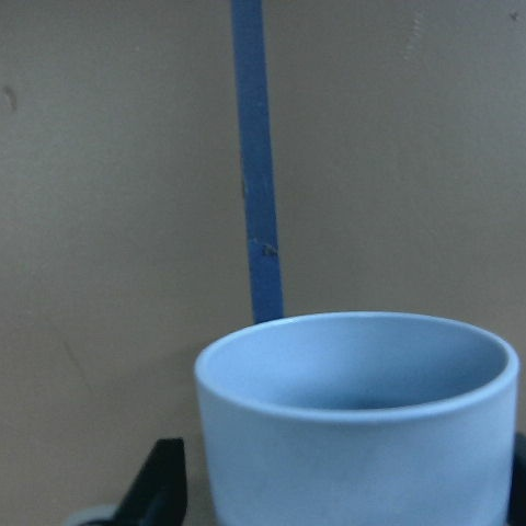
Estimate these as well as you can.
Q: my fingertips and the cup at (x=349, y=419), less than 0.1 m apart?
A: yes
